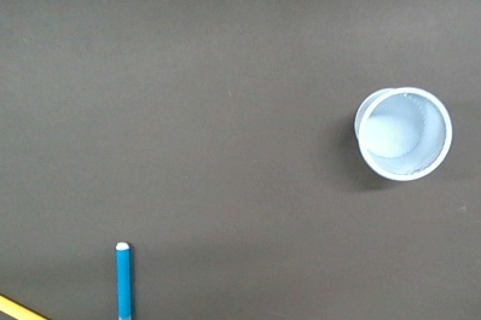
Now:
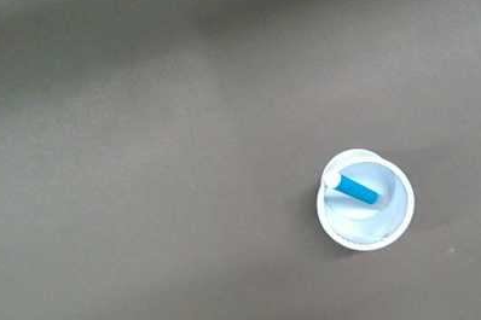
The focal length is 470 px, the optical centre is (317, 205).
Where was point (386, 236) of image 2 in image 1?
[416, 170]
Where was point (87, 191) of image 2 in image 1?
[123, 77]
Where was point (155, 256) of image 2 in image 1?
[177, 156]
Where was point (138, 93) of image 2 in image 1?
out of view
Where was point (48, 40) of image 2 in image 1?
out of view
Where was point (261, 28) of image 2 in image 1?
out of view
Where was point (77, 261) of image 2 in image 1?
[98, 146]
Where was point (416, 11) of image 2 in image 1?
out of view
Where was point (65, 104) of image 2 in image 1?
out of view
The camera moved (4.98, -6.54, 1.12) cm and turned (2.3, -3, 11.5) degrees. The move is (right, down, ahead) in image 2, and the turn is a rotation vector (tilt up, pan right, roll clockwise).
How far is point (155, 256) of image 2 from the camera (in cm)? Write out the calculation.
Match in image 1: (177, 156)
Lens distortion: small
With the camera's turn undone = (177, 156) rotated by (-2.3, 3, -11.5) degrees = (199, 201)
Disparity in y = 201 - 256 = -55 px
Pixels from centre = 201 - 205 = -4 px
Depth = (focal length * move down - pixels from centre * move ahead) / disparity = (470 * (-6.54) - (-4) * 1.12) / (-55) = (-3073.8 - (-4.48)) / (-55) = -3069.32 / (-55) = 55.8 cm
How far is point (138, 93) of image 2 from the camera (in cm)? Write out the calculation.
Match in image 1: out of view, so can't triangulate
Depth ≈ 52.1 cm
